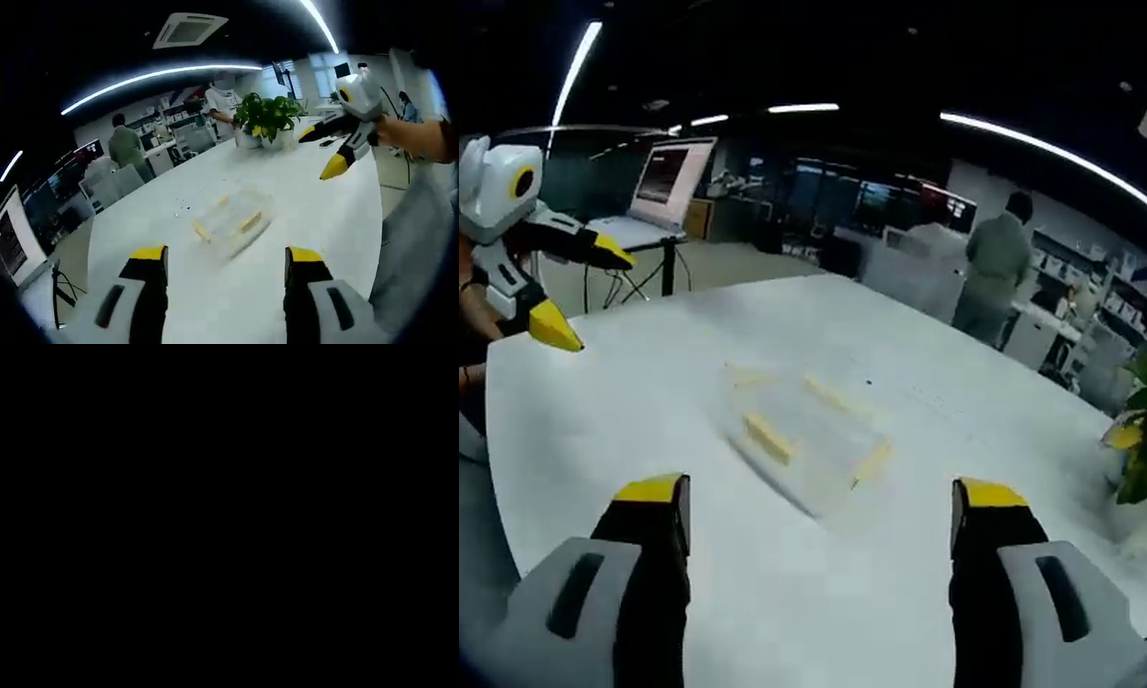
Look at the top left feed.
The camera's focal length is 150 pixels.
how far apart the potted green plant at 269,118 and the round white table at 326,215
(A) 546mm
(B) 982mm

(A)

Taking 800mm as the threshold, is the point at 265,176 beyond it from the camera?
(A) Yes
(B) No

(B)

Depth of the potted green plant at 269,118 from the viewer?
(A) 1038mm
(B) 698mm

(B)

What's the depth to the round white table at 326,215?
(A) 657mm
(B) 158mm
(C) 323mm

(C)

is the point at 202,144 behind the point at 194,106 depth-wise
(A) Yes
(B) No

(B)

How far does the point at 202,144 sit from the point at 265,176?
(A) 2708mm
(B) 1828mm

(A)

Which has the larger distance to the camera, the point at 315,95 or the point at 246,148?
(A) the point at 315,95
(B) the point at 246,148

(A)

What is the distance between the camera and the point at 294,167?
(A) 141mm
(B) 602mm
(C) 291mm
(D) 68mm

(B)

